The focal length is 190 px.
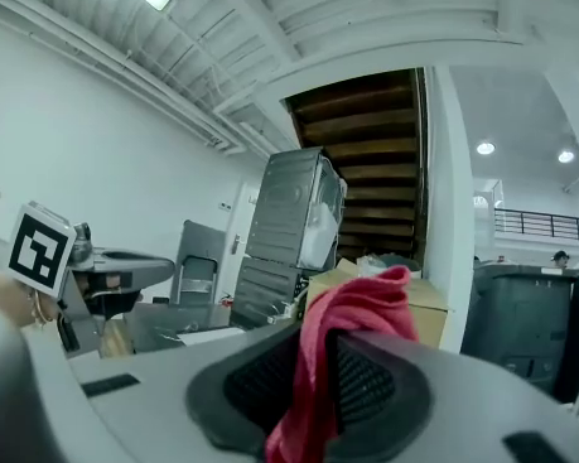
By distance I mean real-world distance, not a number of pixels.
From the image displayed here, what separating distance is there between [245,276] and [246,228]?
1.864 m

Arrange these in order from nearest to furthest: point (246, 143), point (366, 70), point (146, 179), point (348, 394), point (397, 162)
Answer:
1. point (348, 394)
2. point (366, 70)
3. point (397, 162)
4. point (146, 179)
5. point (246, 143)

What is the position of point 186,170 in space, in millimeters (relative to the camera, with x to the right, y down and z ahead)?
(-1376, -787, 2363)

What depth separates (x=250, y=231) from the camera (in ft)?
4.679

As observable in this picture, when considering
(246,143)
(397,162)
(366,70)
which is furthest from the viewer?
(246,143)

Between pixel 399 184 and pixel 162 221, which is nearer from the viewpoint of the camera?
pixel 399 184

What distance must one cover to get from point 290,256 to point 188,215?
1.895m

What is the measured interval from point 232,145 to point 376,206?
2.118 meters

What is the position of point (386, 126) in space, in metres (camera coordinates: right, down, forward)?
(0.867, -0.977, 1.478)

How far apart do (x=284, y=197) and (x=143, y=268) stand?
116.3 cm

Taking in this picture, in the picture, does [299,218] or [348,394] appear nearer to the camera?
[348,394]

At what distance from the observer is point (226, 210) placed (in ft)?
9.566

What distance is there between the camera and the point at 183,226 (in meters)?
2.282

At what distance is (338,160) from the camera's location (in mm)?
1988

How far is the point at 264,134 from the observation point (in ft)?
7.699

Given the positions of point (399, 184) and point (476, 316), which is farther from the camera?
point (399, 184)

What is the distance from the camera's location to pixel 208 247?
2.528m

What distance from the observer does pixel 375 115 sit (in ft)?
4.924

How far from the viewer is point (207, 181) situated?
2.635 meters

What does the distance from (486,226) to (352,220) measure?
167.4cm

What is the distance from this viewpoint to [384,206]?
2138mm

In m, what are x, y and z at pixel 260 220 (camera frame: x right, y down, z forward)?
(-0.212, -0.082, 1.395)

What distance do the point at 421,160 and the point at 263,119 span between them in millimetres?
1863
